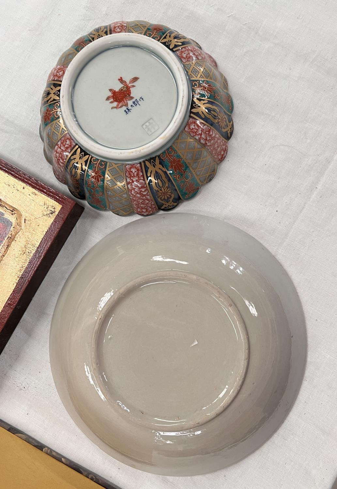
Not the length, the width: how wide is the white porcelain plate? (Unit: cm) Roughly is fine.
That'd be about 24 centimeters.
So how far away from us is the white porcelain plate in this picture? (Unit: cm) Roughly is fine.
The white porcelain plate sits about 54 centimeters away.
